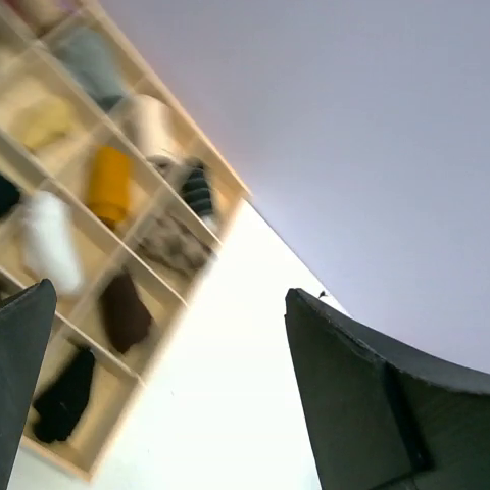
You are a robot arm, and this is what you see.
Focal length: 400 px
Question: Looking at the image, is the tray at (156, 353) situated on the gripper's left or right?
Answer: left

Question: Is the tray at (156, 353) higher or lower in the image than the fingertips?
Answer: lower

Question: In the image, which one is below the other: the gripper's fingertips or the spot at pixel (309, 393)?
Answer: the spot at pixel (309, 393)

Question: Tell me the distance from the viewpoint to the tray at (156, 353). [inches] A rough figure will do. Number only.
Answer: 19

